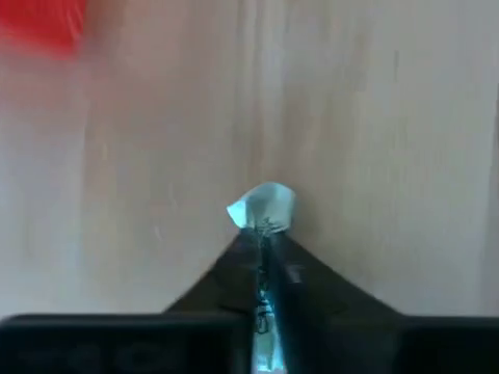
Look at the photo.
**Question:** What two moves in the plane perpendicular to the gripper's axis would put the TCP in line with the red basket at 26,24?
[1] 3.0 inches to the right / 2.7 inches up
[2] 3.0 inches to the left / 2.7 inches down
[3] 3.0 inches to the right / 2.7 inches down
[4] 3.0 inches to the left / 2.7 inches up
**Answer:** 4

